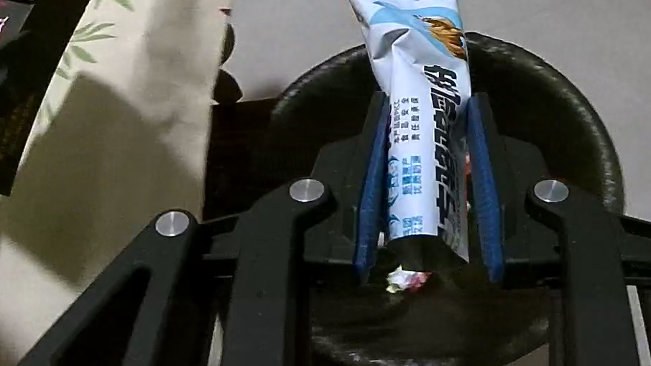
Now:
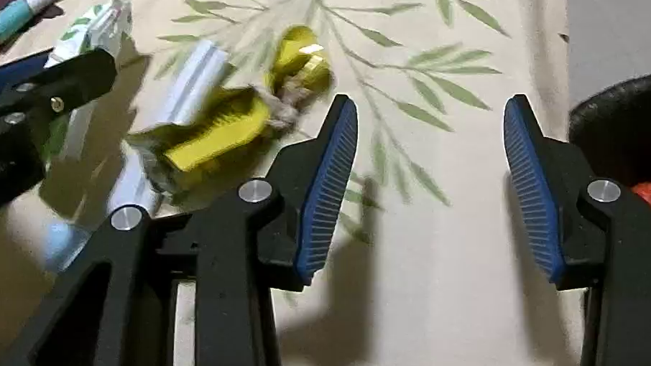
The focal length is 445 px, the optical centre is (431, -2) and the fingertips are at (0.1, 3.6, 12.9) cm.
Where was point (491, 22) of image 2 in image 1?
[124, 2]
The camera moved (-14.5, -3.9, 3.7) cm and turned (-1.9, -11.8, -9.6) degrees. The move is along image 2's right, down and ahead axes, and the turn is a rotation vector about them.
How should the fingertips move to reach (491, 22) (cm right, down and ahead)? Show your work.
Same point in image 1: (124, 2)
Lens distortion: too large to triangulate
Depth ≈ 19.1 cm
Right of the camera = (x - centre x) × depth / focal length = (491 - 431) × 19.1 / 445 = 2.6 cm
Down from the camera = (y - centre y) × depth / focal length = (22 - (-2)) × 19.1 / 445 = 1.0 cm
From the fingertips = (right, down, depth) - fingertips = (2.6, 1.0, 19.1) - (0.1, 3.6, 12.9) = (2.5, -2.6, 6.2) cm
Would the fingertips close on that exact spot? no
